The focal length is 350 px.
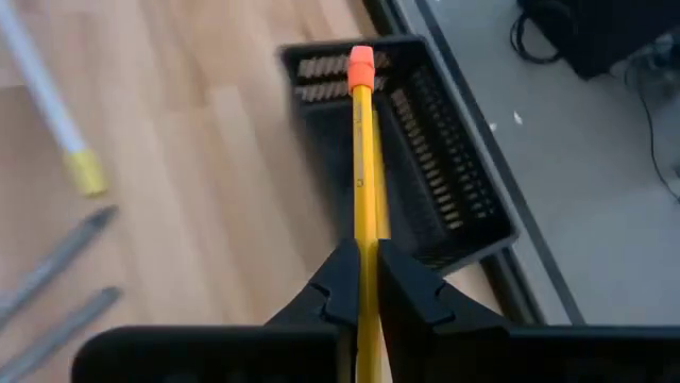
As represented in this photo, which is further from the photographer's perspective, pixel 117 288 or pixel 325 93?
pixel 325 93

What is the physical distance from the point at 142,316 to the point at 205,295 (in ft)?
0.107

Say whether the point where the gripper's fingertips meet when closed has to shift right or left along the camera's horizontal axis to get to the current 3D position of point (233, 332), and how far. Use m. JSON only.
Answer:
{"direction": "left", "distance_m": 0.021}

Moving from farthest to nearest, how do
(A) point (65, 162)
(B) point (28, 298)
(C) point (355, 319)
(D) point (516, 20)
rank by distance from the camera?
(D) point (516, 20) > (A) point (65, 162) > (B) point (28, 298) > (C) point (355, 319)

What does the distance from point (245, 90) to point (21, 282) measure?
0.548ft

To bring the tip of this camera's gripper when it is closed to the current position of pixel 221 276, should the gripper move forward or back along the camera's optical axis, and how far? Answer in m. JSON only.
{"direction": "forward", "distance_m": 0.094}

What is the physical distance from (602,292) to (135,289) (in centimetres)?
178.2

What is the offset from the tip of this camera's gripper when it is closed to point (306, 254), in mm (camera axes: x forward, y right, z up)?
(114, -31, -21)

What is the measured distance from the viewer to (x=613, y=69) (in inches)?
78.37

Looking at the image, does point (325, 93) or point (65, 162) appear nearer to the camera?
point (65, 162)

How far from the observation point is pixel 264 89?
0.250m

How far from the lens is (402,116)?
0.898 ft

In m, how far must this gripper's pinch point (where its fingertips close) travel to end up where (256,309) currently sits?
0.122

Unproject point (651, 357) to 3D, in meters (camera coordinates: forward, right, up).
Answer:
(0.037, 0.034, -0.018)

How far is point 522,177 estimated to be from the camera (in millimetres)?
1478

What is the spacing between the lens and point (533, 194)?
1.471 meters

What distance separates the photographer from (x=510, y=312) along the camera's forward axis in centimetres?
25.3

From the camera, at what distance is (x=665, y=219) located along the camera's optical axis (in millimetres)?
1719

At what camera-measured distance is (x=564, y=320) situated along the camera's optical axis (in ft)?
4.342

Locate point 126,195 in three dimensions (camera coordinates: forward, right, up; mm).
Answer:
(200, -123, -1)

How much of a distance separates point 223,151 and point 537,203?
1542 mm

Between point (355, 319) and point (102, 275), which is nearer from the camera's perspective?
point (355, 319)

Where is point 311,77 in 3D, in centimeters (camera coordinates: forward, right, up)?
(22.5, -1.7, 7.6)

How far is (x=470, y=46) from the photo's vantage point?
64.29 inches

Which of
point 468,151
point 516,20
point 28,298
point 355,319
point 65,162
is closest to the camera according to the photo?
point 355,319

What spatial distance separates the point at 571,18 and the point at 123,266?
7.024 ft
